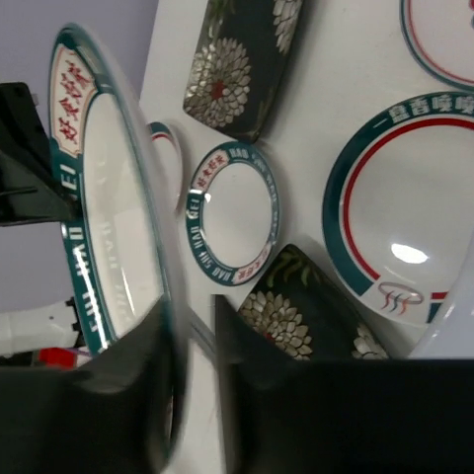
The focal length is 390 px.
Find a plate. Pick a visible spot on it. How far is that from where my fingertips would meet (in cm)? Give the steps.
Where the fingertips would meet: at (191, 301), depth ≈ 14.9 cm
Plate: at (412, 182), depth ≈ 35.8 cm
Ahead = object depth - fingertip depth = 35.8 - 14.9 = 20.9 cm
Right of the fingertips ≈ 20.2 cm
Down from the fingertips ≈ -7.7 cm
Distance = √(ahead² + right² + down²) = √(20.9² + 20.2² + (-7.7)²) = 30.1 cm
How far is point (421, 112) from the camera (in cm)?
33.7
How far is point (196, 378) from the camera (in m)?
0.64
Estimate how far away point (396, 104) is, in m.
0.35
